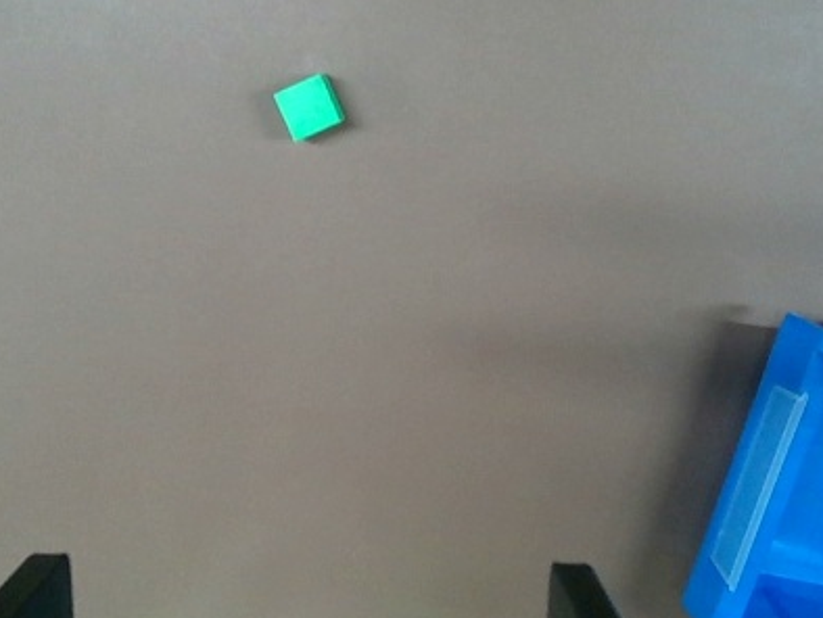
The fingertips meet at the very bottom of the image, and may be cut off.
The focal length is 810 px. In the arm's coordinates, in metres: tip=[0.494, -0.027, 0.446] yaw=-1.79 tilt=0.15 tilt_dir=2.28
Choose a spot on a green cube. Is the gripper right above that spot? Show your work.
Green cube: pixel (310, 109)
Going straight down, the gripper lands at: (402, 265)
Offset right in the picture ≈ -0.059 m
Offset up in the picture ≈ 0.112 m
Picture right, in the arm's axes = (cos(yaw), sin(yaw)) = (cos(-1.79), sin(-1.79)) = (-0.217, -0.976)
Picture up, in the arm's axes = (-sin(yaw), cos(yaw)) = (0.976, -0.217)
Move = offset right × picture right + offset up × picture up = -0.059 × (-0.217, -0.976) + 0.112 × (0.976, -0.217) = (0.122, 0.033) m
Target = tip + move = (0.494, -0.027) + (0.122, 0.033) = (0.616, 0.006) m
Distance to move = √(0.122² + 0.033²) = 0.126 m
Lined up (within 0.02 m)? 0.126 ≥ 0.02, so no
